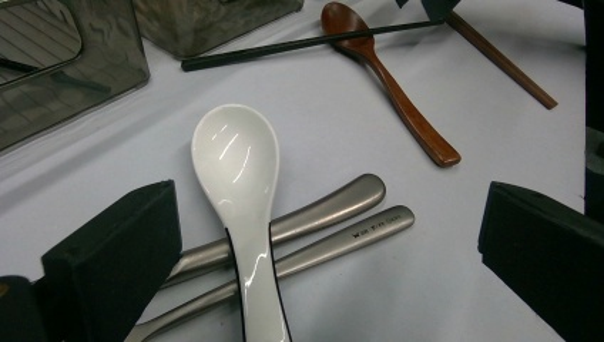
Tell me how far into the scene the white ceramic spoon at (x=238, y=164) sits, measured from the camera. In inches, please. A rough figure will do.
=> around 6 inches
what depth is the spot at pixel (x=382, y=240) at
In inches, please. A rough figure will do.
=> around 6 inches
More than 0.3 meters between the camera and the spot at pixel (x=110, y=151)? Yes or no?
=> no
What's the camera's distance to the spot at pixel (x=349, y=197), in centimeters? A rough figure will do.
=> around 16 centimeters
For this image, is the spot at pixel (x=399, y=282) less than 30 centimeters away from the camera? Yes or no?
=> yes
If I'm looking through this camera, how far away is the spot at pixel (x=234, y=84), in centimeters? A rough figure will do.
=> around 21 centimeters
